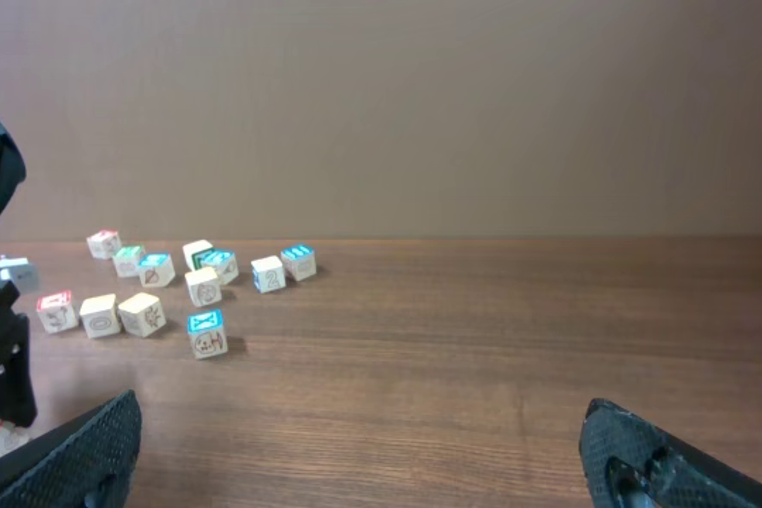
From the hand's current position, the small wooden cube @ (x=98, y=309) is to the left.
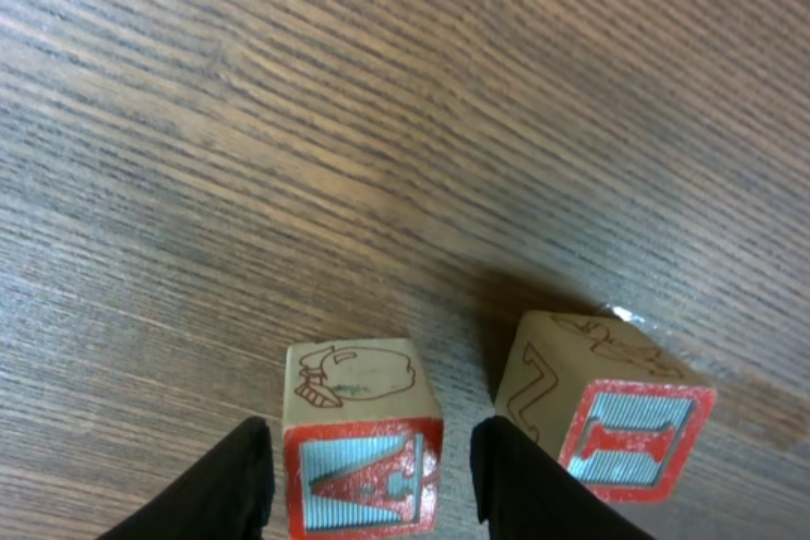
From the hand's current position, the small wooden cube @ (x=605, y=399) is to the right.
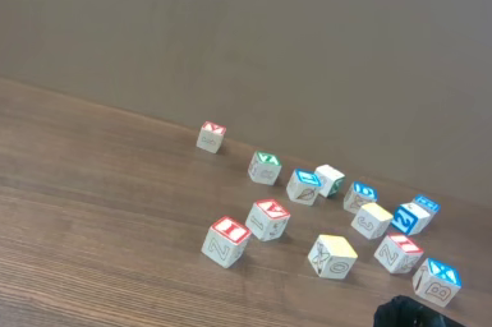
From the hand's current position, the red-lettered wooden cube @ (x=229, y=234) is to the right.
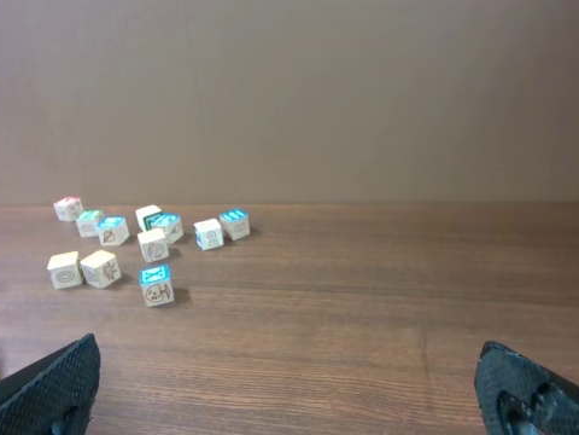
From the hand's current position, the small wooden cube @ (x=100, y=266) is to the left.
